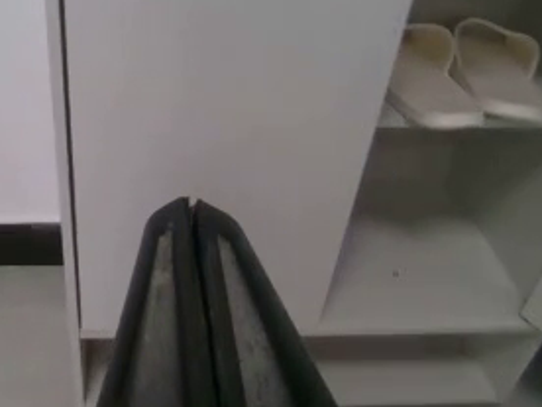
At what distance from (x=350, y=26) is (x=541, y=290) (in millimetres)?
341

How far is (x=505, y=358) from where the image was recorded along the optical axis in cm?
71.4

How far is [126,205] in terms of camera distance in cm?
47.0

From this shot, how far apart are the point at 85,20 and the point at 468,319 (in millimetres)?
466

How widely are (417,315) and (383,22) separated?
0.321 m

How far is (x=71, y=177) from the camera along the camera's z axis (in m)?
0.445

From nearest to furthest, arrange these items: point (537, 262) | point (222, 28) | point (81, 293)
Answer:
point (222, 28) → point (81, 293) → point (537, 262)

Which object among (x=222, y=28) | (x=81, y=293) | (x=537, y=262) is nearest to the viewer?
(x=222, y=28)

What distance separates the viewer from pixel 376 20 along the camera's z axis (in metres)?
0.435

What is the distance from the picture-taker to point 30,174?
2.323 ft

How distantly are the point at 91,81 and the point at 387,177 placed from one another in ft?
1.549

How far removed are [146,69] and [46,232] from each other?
409 millimetres

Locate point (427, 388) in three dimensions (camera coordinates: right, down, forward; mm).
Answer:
(162, 198, 722)

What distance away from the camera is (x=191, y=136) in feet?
1.477

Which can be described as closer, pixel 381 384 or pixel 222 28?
pixel 222 28

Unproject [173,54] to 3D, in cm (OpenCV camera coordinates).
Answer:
(-6.3, -9.4, 41.1)

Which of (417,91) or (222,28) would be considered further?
(417,91)

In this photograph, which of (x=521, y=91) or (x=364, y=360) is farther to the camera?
(x=364, y=360)

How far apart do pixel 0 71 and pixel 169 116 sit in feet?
0.977

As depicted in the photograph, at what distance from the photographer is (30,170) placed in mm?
706

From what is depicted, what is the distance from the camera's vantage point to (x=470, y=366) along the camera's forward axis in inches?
29.51

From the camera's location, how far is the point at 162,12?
39.4cm

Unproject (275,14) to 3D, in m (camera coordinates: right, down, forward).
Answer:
(0.000, -0.116, 0.415)
